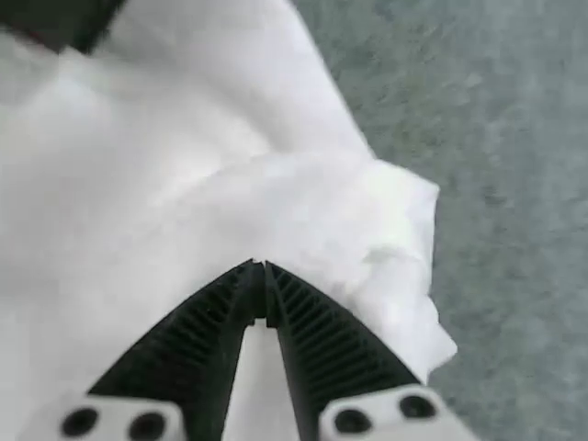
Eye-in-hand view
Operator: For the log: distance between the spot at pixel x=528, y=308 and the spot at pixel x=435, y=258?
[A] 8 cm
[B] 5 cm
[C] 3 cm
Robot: B
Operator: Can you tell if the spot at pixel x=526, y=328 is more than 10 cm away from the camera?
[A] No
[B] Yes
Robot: B
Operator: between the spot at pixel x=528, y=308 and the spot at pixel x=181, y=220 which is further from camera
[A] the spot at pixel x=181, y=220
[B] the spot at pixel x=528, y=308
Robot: B
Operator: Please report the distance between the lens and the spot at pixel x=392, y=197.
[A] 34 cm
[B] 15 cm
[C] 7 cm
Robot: B
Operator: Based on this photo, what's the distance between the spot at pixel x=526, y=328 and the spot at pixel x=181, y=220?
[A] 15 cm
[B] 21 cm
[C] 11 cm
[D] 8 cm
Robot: A
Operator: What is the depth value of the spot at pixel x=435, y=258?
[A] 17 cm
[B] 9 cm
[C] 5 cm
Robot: A
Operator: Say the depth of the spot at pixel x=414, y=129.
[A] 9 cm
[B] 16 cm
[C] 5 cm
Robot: B
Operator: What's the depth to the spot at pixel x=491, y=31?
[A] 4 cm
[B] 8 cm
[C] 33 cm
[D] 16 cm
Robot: D
